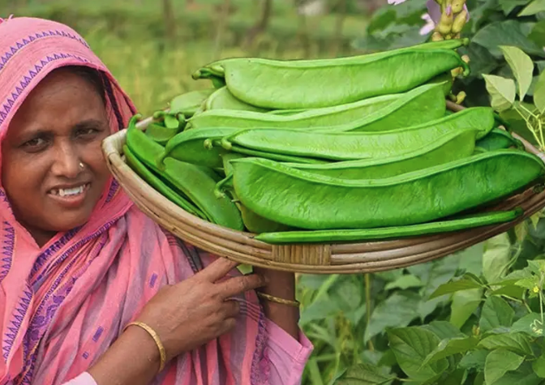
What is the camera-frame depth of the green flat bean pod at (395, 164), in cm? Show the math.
Edge pixels: (290, 166), (476, 131)
True size across the line of sight ≈ 36.7 cm
Apparent size = √((476 - 290)² + (166 - 131)²) = 189 px
Focal length ≈ 1020 px
Distance = focal length · true size / apparent size = 1020 · 36.7 / 189 = 198.1 cm
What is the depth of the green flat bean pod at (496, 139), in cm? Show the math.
Edge pixels: (475, 144), (520, 142)
True size across the line of sight ≈ 9.4 cm
Apparent size = √((520 - 475)² + (144 - 142)²) = 45 px
Distance = focal length · true size / apparent size = 1020 · 9.4 / 45 = 213.1 cm
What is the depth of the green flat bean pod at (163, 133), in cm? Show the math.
Edge pixels: (145, 129), (173, 136)
True size across the line of sight ≈ 6.3 cm
Apparent size = √((173 - 145)² + (136 - 129)²) = 29 px
Distance = focal length · true size / apparent size = 1020 · 6.3 / 29 = 221.6 cm
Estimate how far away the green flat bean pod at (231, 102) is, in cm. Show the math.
Edge pixels: (205, 108), (268, 110)
True size across the line of sight ≈ 13.8 cm
Apparent size = √((268 - 205)² + (110 - 108)²) = 63 px
Distance = focal length · true size / apparent size = 1020 · 13.8 / 63 = 223.4 cm
